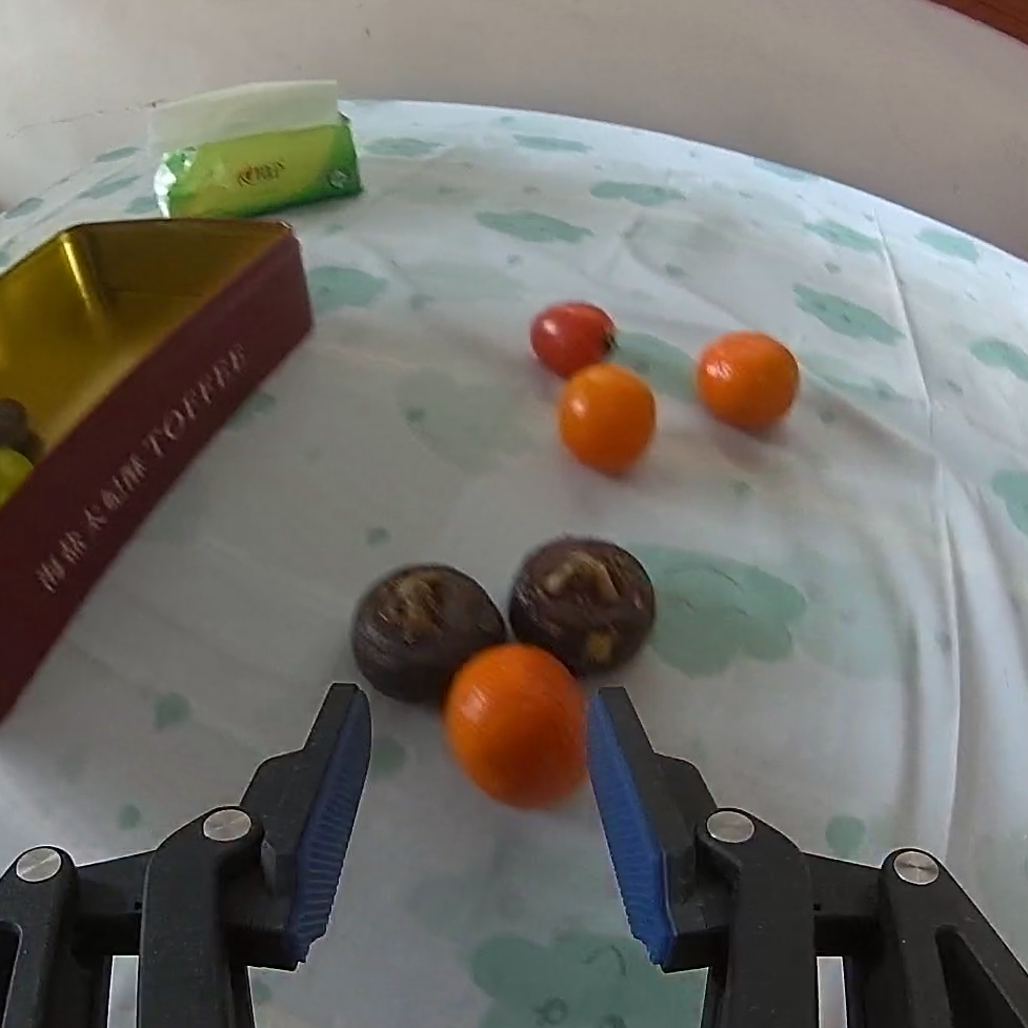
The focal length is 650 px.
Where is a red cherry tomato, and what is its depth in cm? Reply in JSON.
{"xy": [573, 336], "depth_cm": 23.9}
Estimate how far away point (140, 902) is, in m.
0.06
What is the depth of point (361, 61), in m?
0.75
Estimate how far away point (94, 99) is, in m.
0.97
